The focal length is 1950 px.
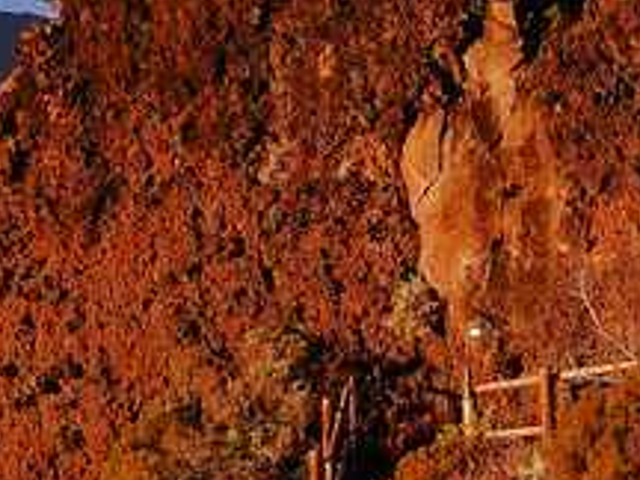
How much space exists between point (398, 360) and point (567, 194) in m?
2.73

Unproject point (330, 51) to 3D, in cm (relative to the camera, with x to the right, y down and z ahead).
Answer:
(15, -220, 2331)

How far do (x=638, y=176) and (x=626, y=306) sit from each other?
4.83 feet

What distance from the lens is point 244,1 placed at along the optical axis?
2446cm

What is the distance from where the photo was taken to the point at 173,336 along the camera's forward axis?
23.2m

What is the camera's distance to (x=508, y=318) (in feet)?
67.8

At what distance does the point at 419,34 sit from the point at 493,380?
465cm

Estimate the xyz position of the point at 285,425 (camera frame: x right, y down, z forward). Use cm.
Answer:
(-35, 200, 2146)

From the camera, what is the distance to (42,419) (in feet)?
79.0

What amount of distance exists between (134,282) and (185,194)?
1.21m

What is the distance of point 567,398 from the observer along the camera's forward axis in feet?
60.3

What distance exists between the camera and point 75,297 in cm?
2441

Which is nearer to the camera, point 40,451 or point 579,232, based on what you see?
point 579,232

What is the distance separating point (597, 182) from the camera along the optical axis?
2038 centimetres

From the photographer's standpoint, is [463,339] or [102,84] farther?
[102,84]

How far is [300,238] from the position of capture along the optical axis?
22.8 meters

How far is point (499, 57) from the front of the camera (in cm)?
2216

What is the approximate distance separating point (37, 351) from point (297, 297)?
366 centimetres

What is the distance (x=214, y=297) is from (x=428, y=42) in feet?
12.7

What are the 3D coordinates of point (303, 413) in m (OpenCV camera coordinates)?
(-0.16, 1.88, 21.49)
